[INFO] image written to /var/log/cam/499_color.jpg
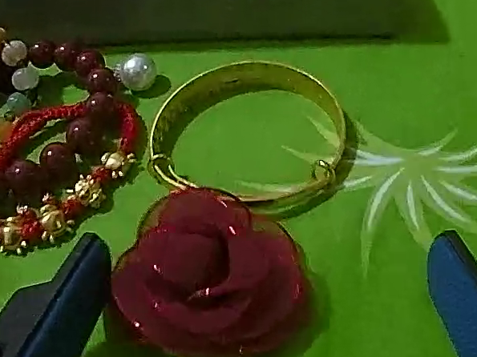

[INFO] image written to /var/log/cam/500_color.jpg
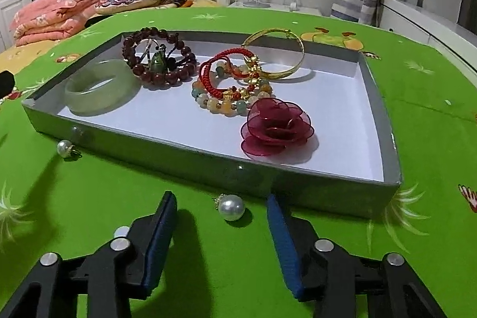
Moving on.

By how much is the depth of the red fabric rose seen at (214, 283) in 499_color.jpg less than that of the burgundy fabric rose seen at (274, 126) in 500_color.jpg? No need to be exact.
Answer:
5 cm.
